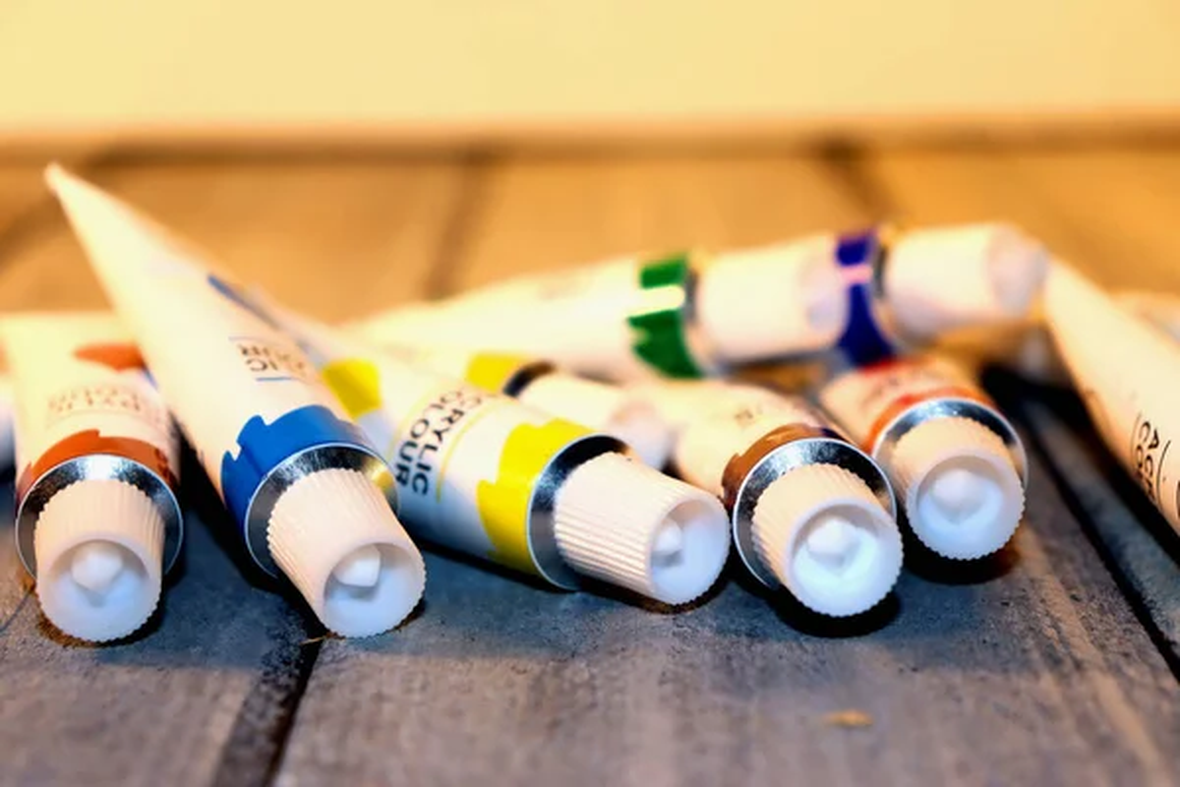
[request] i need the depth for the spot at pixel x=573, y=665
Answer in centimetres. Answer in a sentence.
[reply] That's 22.4 cm.
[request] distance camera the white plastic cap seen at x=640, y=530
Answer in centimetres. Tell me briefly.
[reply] Depth: 22.4 cm.
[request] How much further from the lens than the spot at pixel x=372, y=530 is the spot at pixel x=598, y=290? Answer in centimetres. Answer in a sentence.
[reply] The spot at pixel x=598, y=290 sits 6.1 cm further back.
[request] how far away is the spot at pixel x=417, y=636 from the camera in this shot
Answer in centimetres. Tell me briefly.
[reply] About 23.0 cm.
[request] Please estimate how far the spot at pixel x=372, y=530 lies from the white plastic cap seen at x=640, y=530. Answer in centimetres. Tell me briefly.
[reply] Close to 2.6 cm.
